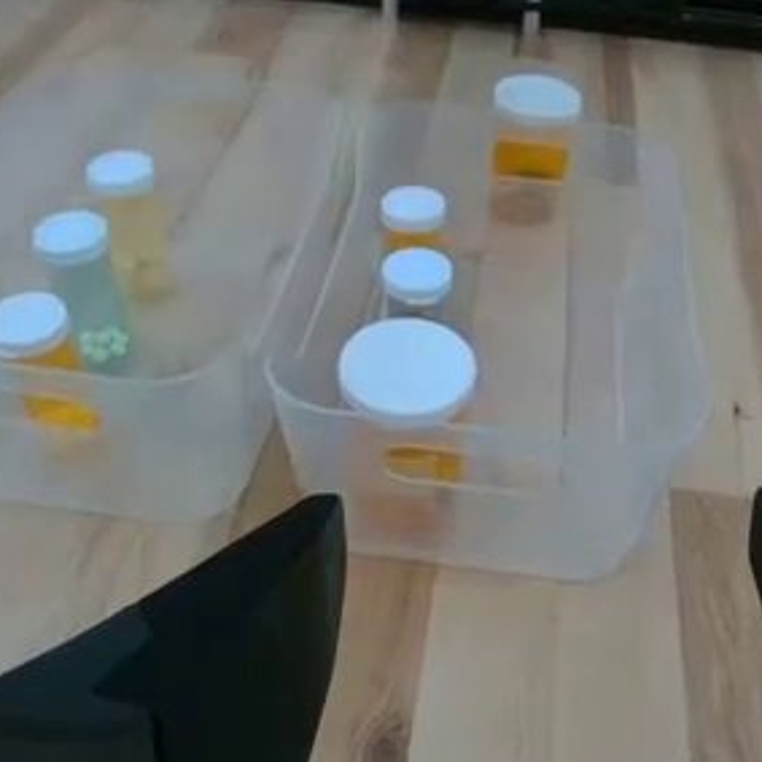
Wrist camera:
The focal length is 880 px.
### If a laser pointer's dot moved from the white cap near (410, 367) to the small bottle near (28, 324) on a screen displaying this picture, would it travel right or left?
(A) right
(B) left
B

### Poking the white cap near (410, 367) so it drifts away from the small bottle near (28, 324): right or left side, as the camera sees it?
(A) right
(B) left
B

